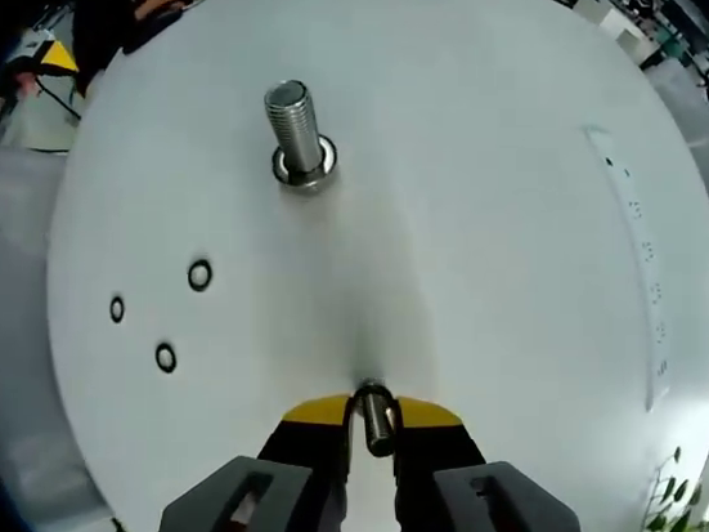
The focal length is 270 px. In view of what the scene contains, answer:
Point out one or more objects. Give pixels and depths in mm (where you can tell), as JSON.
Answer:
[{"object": "power strip", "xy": [642, 262]}, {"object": "large bolt", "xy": [295, 125], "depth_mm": 98}, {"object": "small bolt", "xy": [378, 421]}, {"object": "desk", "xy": [481, 223], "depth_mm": 147}]

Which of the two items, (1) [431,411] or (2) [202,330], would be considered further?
(2) [202,330]

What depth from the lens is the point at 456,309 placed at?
0.452 feet

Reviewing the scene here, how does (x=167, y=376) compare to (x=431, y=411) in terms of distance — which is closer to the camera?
(x=431, y=411)

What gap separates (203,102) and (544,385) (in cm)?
32.1

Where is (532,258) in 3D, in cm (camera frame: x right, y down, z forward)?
(10.9, -0.6, 14.3)

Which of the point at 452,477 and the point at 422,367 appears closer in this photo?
the point at 452,477

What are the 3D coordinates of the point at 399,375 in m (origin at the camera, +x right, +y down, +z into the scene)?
(0.023, 0.056, 0.132)

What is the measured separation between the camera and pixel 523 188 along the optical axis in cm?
15.2

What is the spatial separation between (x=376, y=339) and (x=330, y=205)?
0.076m

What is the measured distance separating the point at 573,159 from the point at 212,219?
271 mm

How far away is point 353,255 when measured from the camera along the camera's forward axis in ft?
0.471

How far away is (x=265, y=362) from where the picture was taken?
0.437 feet

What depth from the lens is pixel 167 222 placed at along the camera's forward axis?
0.149 metres

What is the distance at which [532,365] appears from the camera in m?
0.131

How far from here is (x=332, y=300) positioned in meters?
0.139

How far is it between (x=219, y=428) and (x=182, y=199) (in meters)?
0.146

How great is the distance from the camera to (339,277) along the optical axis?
0.464 ft
